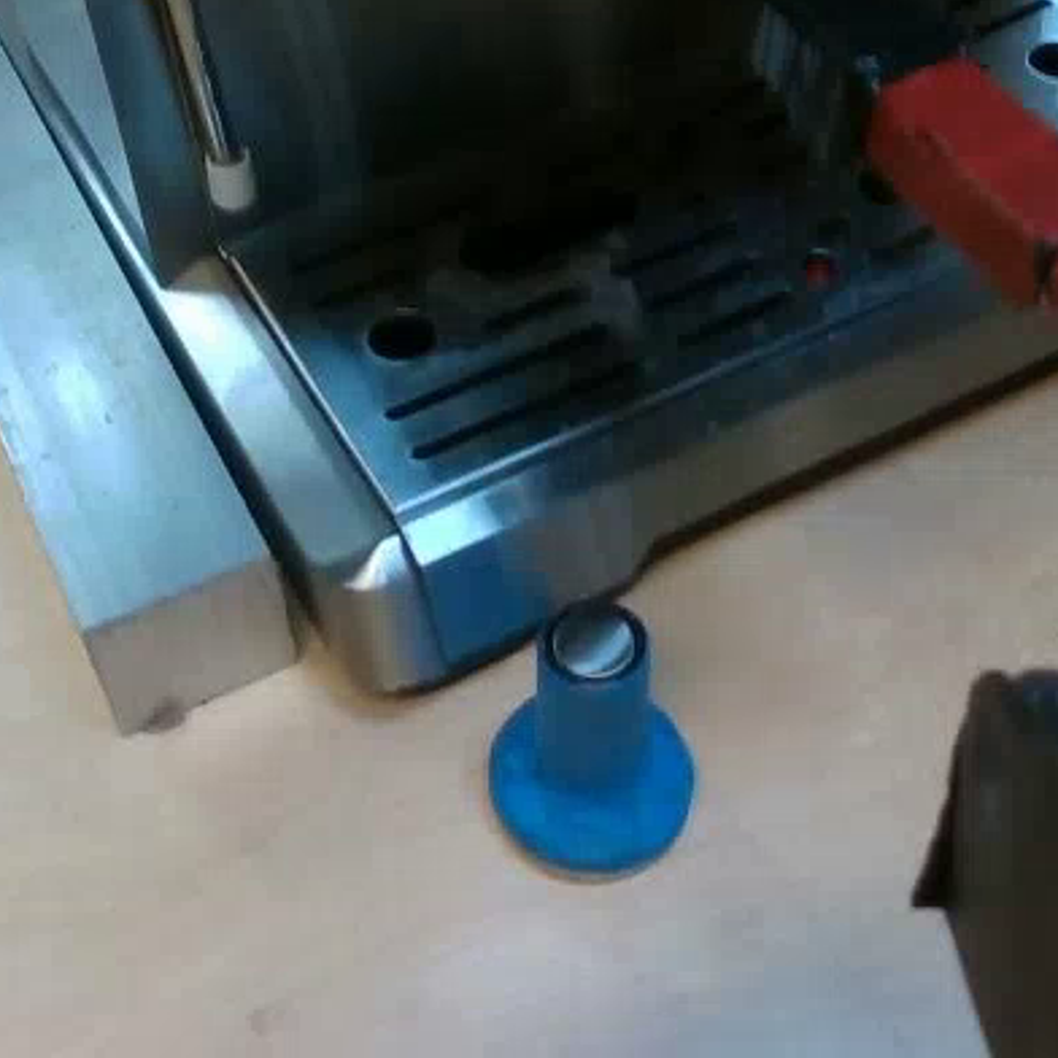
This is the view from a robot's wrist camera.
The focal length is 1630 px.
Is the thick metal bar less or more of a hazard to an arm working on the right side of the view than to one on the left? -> less
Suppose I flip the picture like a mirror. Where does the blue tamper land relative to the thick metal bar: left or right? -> left
